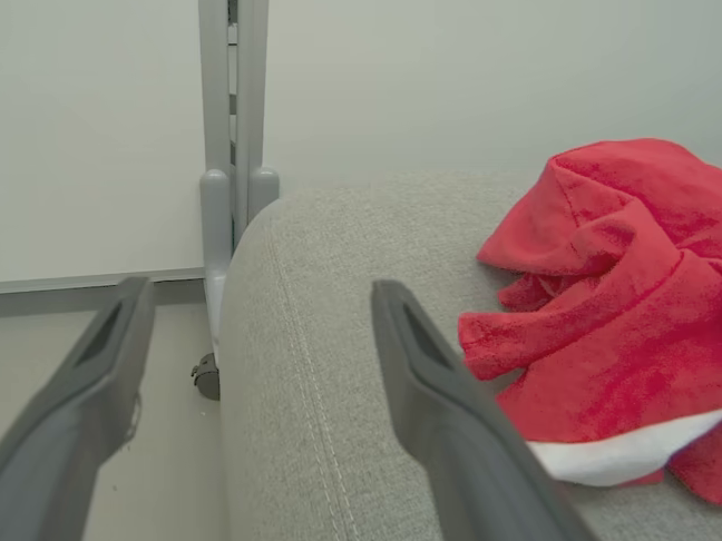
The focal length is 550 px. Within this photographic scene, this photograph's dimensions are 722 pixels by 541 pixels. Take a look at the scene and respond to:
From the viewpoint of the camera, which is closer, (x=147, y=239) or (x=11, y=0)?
(x=11, y=0)

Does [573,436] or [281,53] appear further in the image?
[281,53]

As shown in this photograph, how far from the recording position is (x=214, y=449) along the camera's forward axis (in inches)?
24.82

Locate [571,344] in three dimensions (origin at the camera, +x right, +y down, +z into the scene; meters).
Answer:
(0.078, 0.028, 0.231)

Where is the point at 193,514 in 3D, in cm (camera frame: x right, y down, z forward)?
(-17.5, 25.9, 56.3)

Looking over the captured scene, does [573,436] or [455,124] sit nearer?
[573,436]

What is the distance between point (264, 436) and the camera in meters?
0.311

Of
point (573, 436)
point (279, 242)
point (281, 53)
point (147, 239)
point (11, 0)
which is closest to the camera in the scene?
point (573, 436)

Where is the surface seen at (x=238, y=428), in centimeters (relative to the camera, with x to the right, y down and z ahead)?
(-7.8, 10.2, 35.0)

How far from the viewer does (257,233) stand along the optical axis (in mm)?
456

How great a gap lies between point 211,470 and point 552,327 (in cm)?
49.1

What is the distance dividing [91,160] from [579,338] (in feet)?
2.035

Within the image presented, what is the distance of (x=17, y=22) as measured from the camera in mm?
535

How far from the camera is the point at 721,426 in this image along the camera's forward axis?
22.9cm

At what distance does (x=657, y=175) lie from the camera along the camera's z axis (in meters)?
0.279

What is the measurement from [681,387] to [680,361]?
0.012 meters

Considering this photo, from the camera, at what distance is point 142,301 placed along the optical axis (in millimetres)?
96

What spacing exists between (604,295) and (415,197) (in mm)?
228

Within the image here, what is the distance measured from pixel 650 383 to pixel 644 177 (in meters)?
0.105

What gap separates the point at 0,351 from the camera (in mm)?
697

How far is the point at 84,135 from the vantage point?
2.063 ft

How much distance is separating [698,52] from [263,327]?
782mm

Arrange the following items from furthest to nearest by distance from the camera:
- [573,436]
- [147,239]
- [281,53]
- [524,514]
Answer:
[147,239] > [281,53] > [573,436] > [524,514]
